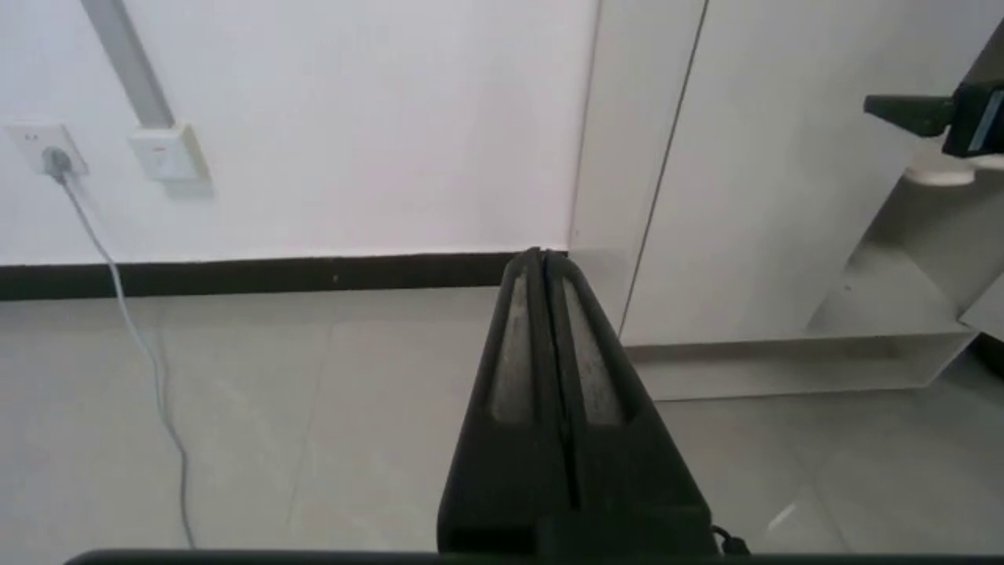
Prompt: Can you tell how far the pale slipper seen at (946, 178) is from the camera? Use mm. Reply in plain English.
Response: Along the camera's viewing axis, the pale slipper seen at (946, 178) is 384 millimeters out.

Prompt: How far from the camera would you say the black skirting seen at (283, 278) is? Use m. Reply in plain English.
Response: From where the picture was taken, the black skirting seen at (283, 278) is about 0.606 meters away.

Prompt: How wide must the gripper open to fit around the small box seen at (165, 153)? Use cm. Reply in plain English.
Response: A gripper closing on the small box seen at (165, 153) needs an opening of about 5.5 centimeters.

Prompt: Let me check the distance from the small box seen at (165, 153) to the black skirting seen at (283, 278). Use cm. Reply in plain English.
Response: The distance of the small box seen at (165, 153) from the black skirting seen at (283, 278) is about 17.8 centimeters.

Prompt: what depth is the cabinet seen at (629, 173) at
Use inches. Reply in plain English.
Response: The camera is separated from the cabinet seen at (629, 173) by 15.4 inches.

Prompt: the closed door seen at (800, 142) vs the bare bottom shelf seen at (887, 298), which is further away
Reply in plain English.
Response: Between the closed door seen at (800, 142) and the bare bottom shelf seen at (887, 298), the greater distance from the camera belongs to the bare bottom shelf.

